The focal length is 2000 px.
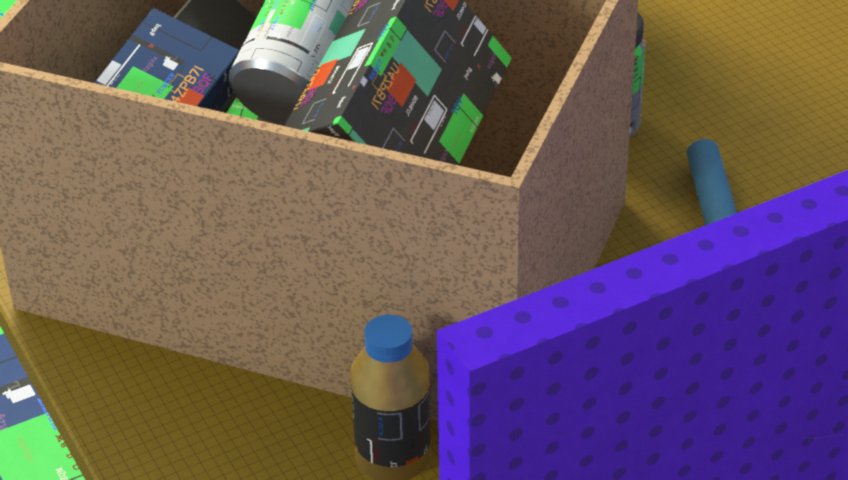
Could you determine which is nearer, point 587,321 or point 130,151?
point 587,321

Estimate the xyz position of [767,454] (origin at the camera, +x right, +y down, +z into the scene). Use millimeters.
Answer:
(120, 75, 700)

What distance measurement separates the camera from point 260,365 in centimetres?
138.2

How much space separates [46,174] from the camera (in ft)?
4.381

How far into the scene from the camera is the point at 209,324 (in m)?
1.373

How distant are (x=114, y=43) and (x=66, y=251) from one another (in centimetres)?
18.5

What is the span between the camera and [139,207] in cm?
132.3

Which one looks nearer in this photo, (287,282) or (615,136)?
(287,282)

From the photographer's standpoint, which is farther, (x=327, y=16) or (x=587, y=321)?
(x=327, y=16)

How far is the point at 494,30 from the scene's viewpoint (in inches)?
56.99

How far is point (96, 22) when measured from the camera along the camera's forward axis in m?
1.446

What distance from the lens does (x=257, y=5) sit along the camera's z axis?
151.4cm

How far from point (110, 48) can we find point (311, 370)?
0.299 meters

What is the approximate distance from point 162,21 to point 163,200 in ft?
0.424

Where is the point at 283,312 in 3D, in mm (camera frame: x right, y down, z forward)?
(-94, 48, 1338)

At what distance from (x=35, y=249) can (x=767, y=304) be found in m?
0.835

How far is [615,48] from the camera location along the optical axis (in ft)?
4.460
